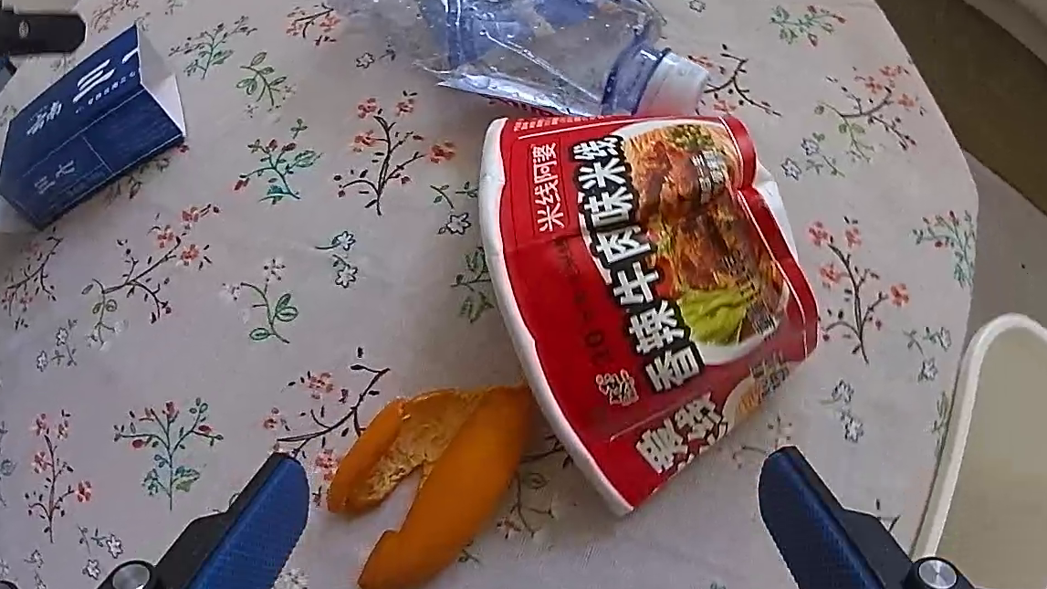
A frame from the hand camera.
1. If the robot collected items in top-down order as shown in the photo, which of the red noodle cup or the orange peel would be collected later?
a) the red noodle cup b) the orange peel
b
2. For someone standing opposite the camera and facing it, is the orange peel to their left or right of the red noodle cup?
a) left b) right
b
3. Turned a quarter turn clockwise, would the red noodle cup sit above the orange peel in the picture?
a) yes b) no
b
